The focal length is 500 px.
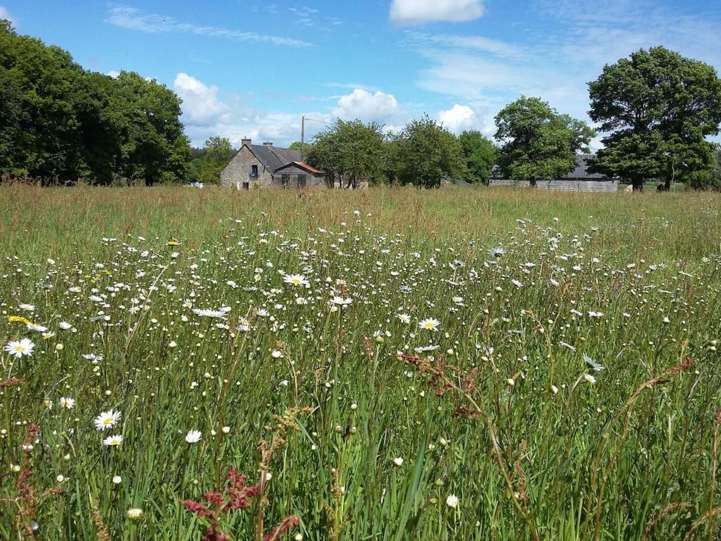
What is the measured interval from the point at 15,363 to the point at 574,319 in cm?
351

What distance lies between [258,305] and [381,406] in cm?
169

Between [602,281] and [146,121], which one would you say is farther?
[146,121]

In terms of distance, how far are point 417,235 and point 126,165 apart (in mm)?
49240

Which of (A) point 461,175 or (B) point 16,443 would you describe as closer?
(B) point 16,443

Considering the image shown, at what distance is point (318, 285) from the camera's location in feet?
13.8

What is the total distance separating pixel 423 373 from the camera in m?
1.30

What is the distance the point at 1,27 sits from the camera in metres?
37.6

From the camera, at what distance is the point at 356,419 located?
2072 mm

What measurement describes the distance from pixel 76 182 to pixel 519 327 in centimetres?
1199

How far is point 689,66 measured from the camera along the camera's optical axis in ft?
134

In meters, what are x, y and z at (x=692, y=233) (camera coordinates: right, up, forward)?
(5.75, 0.64, 8.73)

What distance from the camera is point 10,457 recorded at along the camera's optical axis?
4.77 ft

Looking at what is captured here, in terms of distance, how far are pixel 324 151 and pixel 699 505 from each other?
196 feet

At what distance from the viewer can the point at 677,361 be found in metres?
2.97

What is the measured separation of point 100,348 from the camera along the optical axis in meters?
2.72

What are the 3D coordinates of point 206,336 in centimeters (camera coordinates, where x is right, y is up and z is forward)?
(-84, -36, 276)

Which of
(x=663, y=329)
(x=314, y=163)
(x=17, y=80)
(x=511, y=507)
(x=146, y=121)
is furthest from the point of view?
(x=314, y=163)

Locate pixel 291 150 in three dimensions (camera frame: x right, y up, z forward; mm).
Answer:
(-10016, 17300, 72812)

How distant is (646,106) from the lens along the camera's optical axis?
1647 inches

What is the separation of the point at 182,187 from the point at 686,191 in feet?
55.3

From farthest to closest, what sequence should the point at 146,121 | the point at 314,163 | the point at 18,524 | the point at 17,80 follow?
the point at 314,163
the point at 146,121
the point at 17,80
the point at 18,524

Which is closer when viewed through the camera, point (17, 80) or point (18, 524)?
point (18, 524)
